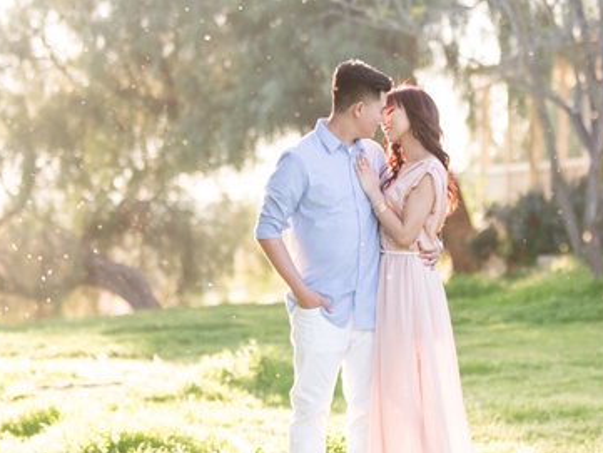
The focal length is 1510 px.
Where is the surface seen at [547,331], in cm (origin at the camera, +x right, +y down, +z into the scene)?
(257, 110, 1568)

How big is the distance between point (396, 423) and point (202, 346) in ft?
30.7

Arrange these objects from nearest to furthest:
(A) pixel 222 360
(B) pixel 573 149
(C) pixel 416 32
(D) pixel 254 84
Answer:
(A) pixel 222 360 → (C) pixel 416 32 → (D) pixel 254 84 → (B) pixel 573 149

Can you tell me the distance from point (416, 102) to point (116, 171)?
20.1m

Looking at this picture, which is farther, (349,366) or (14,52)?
(14,52)

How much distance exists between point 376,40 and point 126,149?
534 centimetres

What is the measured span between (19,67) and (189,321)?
9366 millimetres

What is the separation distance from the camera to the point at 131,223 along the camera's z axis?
1052 inches

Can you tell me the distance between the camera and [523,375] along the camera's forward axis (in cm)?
1224

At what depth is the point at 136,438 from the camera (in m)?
8.67

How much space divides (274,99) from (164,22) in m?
2.88

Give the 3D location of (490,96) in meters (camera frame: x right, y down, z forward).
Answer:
(3.08, -2.13, 24.50)

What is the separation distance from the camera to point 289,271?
6.18 metres

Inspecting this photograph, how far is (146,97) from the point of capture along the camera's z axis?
2576cm

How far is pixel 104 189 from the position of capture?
2642 centimetres

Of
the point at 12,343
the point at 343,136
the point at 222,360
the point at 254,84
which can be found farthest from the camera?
the point at 254,84

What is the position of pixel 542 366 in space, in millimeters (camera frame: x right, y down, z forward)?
(2044, 1195, 12744)

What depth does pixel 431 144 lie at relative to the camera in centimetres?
652

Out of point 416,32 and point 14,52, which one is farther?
point 14,52

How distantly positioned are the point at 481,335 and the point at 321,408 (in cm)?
968

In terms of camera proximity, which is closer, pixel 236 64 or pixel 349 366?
pixel 349 366

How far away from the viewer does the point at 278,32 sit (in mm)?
23195

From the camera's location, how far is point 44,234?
27277 millimetres
